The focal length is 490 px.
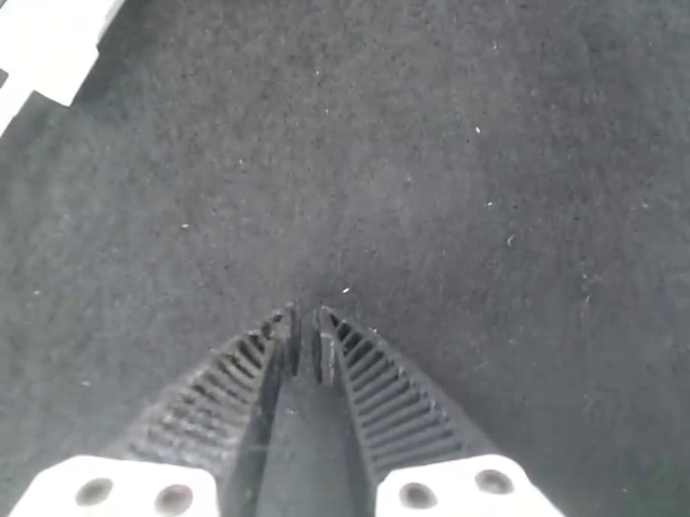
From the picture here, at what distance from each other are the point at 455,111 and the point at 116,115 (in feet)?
0.319

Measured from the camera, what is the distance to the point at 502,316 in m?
0.141

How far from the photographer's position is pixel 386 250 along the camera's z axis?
0.462 feet

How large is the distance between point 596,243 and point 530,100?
1.81 inches

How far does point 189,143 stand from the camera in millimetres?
140

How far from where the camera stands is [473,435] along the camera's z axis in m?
0.088

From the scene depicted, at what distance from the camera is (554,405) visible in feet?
0.460

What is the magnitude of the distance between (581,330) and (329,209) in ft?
0.264

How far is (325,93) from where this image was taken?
0.467 feet

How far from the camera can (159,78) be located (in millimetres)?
141

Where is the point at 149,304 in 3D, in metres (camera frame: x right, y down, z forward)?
(-0.053, 0.014, 0.138)

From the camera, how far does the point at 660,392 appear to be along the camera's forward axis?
0.141m

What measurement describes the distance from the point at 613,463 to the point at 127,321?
14.2 centimetres

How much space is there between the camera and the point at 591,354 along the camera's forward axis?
0.465 feet

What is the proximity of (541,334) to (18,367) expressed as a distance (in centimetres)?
14.7

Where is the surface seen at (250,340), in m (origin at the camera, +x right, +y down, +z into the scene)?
(-0.020, 0.020, 0.114)

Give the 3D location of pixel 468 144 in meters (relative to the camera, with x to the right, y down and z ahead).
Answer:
(0.038, -0.032, 0.143)

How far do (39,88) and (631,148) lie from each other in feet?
0.548
